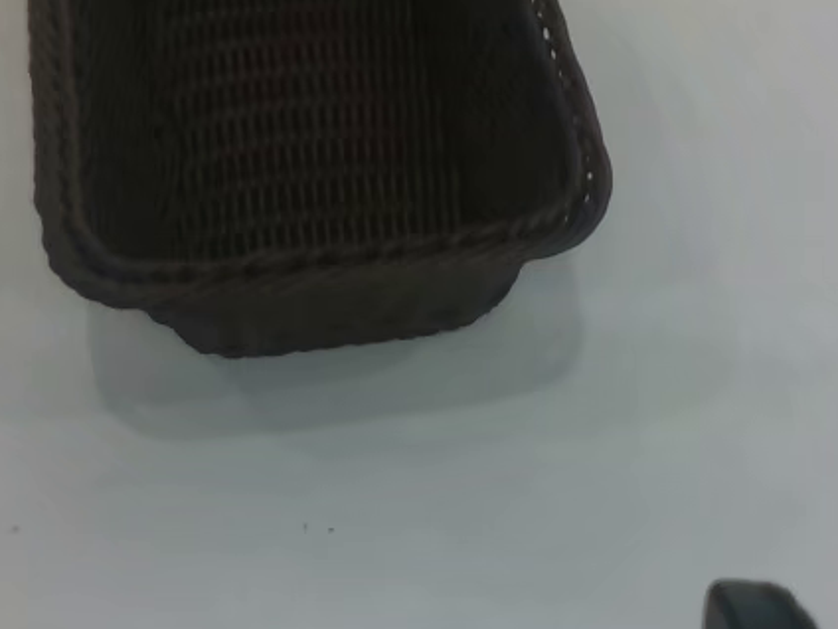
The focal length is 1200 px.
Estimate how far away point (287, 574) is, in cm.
44.8
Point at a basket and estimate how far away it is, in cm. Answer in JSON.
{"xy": [317, 127], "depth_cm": 54.3}
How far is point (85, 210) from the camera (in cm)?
39.8
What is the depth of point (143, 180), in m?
0.486
